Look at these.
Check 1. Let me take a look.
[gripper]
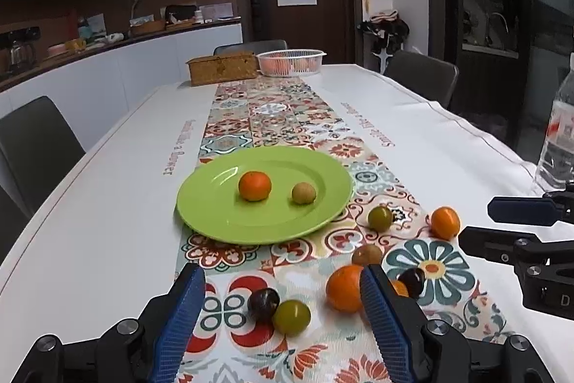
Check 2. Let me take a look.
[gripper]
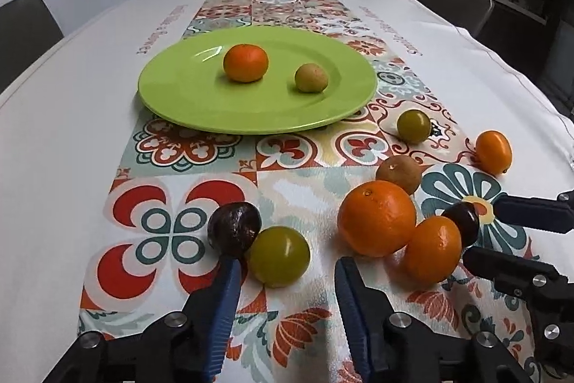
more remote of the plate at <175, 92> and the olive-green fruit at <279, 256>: The plate
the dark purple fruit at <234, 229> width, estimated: 24 mm
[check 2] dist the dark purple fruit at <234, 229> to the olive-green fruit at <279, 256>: 25 mm
